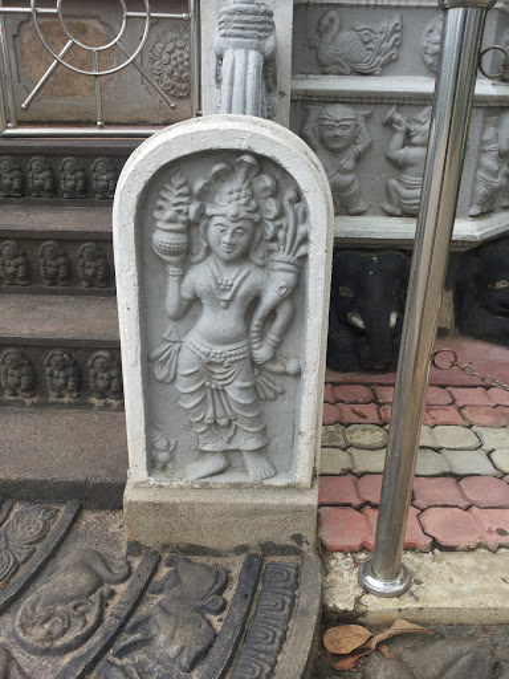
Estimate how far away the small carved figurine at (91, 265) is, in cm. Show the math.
Opposite edges: (93, 241), (93, 287)
Physical span ~ 19.3 cm
Span in pixels = 287 - 241 = 46 px
Focal length ~ 600 px
Distance = focal length * physical span / span in pixels = 600 * 19.3 / 46 = 251.7 cm
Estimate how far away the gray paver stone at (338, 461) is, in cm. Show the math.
Opposite edges: (319, 465), (352, 465)
Physical span ~ 12.4 cm
Span in pixels = 352 - 319 = 33 px
Distance = focal length * physical span / span in pixels = 600 * 12.4 / 33 = 225.5 cm
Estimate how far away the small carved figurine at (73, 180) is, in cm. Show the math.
Opposite edges: (71, 156), (73, 198)
Physical span ~ 19.4 cm
Span in pixels = sqrt((73 - 71)**2 + (198 - 156)**2) = 42 px
Distance = focal length * physical span / span in pixels = 600 * 19.4 / 42 = 277.1 cm
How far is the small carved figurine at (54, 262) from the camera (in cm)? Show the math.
Opposite edges: (52, 240), (56, 285)
Physical span ~ 19.4 cm
Span in pixels = sqrt((56 - 52)**2 + (285 - 240)**2) = 45 px
Distance = focal length * physical span / span in pixels = 600 * 19.4 / 45 = 258.7 cm
